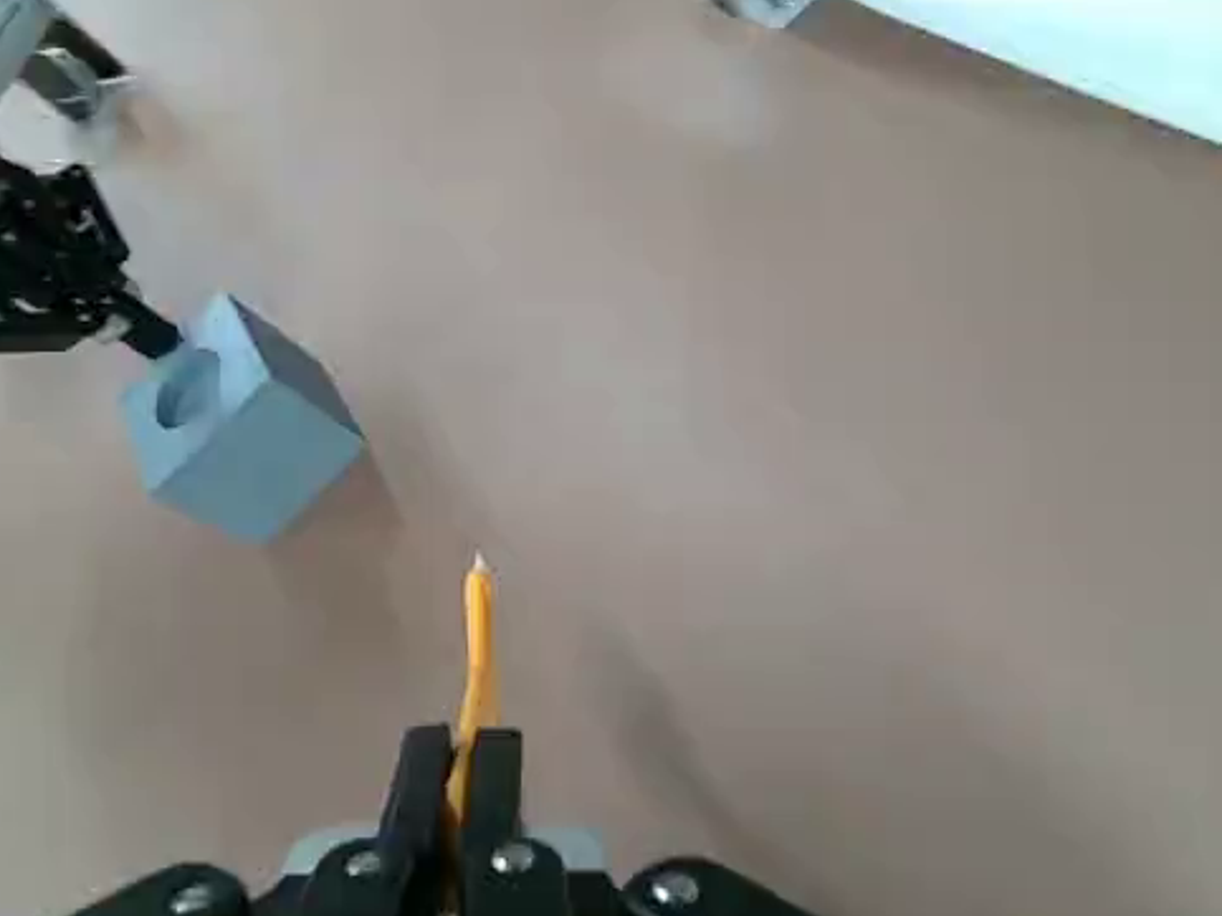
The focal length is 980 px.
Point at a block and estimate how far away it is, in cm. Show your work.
Position in the image: (244, 428)
Edges: (159, 359), (312, 500)
Size in pixels = sqrt((312 - 159)^2 + (500 - 359)^2) = 208 px
True size ≈ 11.5 cm
Depth = focal length * true size / size in pixels = 980 * 11.5 / 208 = 54.2 cm
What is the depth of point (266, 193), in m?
0.755
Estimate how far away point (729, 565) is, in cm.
39.6
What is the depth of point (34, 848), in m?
0.540
